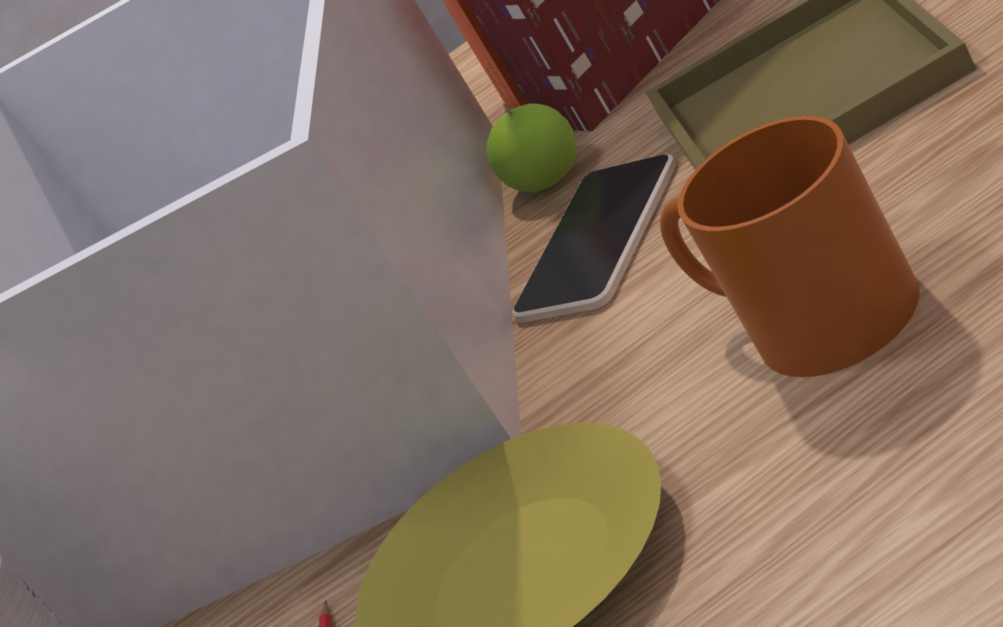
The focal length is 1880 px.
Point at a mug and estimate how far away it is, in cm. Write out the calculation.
Location: (800, 255)
Opposite edges: (729, 141), (844, 367)
Apparent size = √((844 − 729)² + (367 − 141)²) = 254 px
Actual size ≈ 13.0 cm
Distance from the camera = focal length × actual size / apparent size = 1880 × 13.0 / 254 = 96.2 cm
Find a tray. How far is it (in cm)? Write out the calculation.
Location: (812, 72)
Opposite edges: (685, 153), (927, 11)
Apparent size = √((927 − 685)² + (153 − 11)²) = 281 px
Actual size ≈ 16.9 cm
Distance from the camera = focal length × actual size / apparent size = 1880 × 16.9 / 281 = 113.1 cm
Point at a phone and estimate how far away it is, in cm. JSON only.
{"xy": [595, 240], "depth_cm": 114.9}
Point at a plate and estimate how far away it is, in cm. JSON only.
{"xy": [519, 534], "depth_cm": 95.9}
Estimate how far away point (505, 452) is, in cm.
99.6
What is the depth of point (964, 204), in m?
0.993
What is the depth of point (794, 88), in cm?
118.2
